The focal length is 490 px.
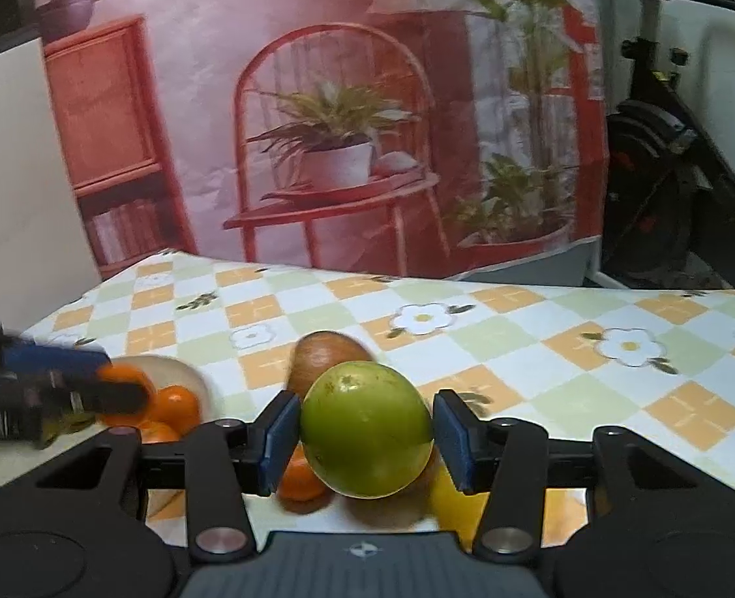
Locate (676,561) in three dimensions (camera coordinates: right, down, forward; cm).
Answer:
(3.9, 3.4, 4.6)

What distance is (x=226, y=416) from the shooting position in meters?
0.34

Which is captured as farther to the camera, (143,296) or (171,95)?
(171,95)

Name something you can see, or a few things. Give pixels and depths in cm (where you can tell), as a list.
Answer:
- brownish-red apple (328, 356)
- desk (563, 346): 35.6 cm
- smooth round green apple (365, 428): 13.0 cm
- shallow pale round bowl (184, 373): 35.1 cm
- yellow lemon (455, 497)

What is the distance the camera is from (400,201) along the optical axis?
3.343ft

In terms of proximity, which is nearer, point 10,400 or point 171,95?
point 10,400

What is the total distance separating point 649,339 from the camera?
13.48 inches

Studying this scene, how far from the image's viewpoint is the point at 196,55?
2.522 ft

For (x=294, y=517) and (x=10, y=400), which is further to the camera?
(x=294, y=517)

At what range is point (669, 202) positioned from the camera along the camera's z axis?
1064mm

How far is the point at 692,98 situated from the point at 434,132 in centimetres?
88.6

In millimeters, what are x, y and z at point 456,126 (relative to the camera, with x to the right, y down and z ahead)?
(194, -371, 994)

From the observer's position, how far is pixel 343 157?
0.94 m

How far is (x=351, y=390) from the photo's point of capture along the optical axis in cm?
13.5

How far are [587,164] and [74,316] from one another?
3.838 feet

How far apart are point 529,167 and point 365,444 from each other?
1092mm

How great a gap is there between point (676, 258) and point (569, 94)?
1.689 feet

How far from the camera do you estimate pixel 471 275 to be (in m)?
1.15
